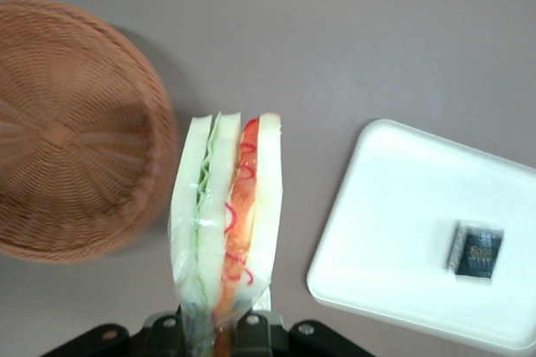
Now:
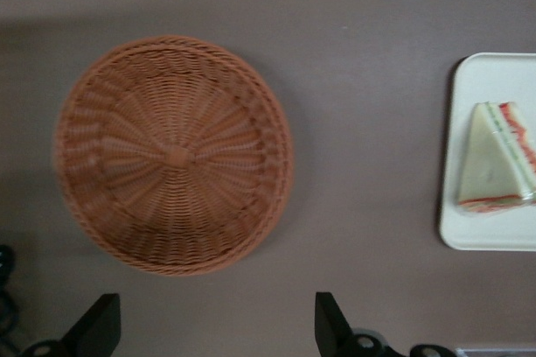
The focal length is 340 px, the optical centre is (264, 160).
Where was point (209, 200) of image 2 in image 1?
[82, 188]
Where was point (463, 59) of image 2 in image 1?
[373, 120]
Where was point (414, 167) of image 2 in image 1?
[300, 210]
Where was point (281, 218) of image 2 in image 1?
[155, 224]
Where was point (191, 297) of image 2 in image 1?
[41, 279]
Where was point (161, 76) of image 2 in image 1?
[59, 44]
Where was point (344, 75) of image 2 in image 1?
[255, 101]
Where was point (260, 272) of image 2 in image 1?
[120, 271]
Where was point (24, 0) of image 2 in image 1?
out of view
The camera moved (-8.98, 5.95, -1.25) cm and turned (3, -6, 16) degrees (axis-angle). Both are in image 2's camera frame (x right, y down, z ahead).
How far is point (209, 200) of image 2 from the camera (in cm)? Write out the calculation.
Match in image 1: (82, 188)
Lens distortion: small
Corrected for the turn = (82, 188) rotated by (-3, 6, -16) degrees = (140, 247)
Shift in x = 140 - 209 = -69 px
Pixels from centre = 140 - 264 = -124 px
Depth = (focal length * move right - pixels from centre * move ahead) / shift = (340 * (-8.98) - (-124) * (-1.25)) / (-69) = (-3053.2 - 155) / (-69) = -3208.2 / (-69) = 46.5 cm
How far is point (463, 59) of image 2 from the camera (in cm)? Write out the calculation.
Match in image 1: (373, 120)
Lens distortion: small
Corrected for the turn = (373, 120) rotated by (-3, 6, -16) degrees = (399, 102)
Shift in x = 399 - 463 = -64 px
Pixels from centre = 399 - 264 = 135 px
Depth = (focal length * move right - pixels from centre * move ahead) / shift = (340 * (-8.98) - 135 * (-1.25)) / (-64) = (-3053.2 - (-168.75)) / (-64) = -2884.45 / (-64) = 45.1 cm
